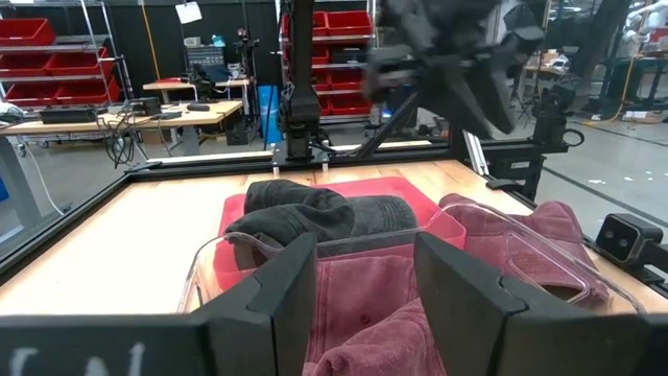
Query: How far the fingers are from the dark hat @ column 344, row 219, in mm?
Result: Looks like 254mm.
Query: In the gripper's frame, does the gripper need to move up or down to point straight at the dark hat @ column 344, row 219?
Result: Move down.
